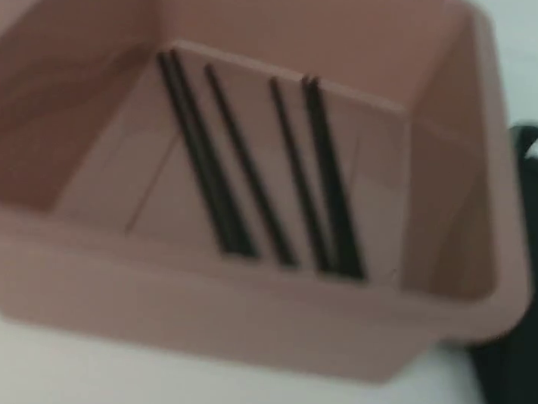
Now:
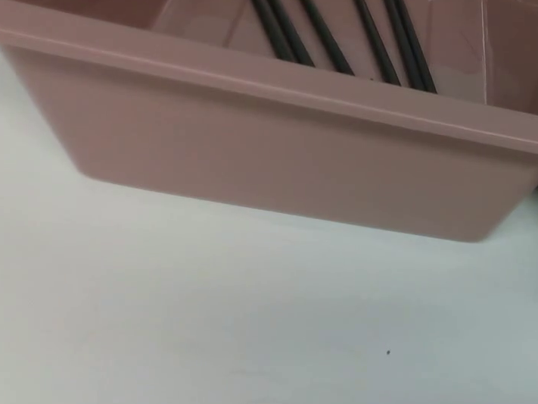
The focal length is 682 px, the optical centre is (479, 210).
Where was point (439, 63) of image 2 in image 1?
[361, 202]
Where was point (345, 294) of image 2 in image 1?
out of view
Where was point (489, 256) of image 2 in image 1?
[391, 402]
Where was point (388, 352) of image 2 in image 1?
out of view
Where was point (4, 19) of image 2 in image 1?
out of view
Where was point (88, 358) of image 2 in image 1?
out of view
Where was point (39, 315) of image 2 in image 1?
out of view
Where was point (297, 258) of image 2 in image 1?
out of view
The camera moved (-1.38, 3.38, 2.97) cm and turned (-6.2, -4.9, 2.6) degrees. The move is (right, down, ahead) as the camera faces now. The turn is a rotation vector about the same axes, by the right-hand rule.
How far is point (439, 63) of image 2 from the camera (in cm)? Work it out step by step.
Match in image 1: (361, 202)
Lens distortion: small
Corrected for the turn = (361, 202) rotated by (6.2, 4.9, -2.6) degrees = (418, 132)
Disparity in y = 132 - 63 = 69 px
Pixels from centre = 132 - 210 = -78 px
Depth = (focal length · move down - pixels from centre · move ahead) / disparity = (682 · 3.38 - (-78) · 2.97) / 69 = (2305.16 - (-231.66)) / 69 = 2536.82 / 69 = 36.8 cm
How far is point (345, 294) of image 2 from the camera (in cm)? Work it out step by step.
Match in image 1: out of view, so can't triangulate
Depth by eye ≈ 25.4 cm
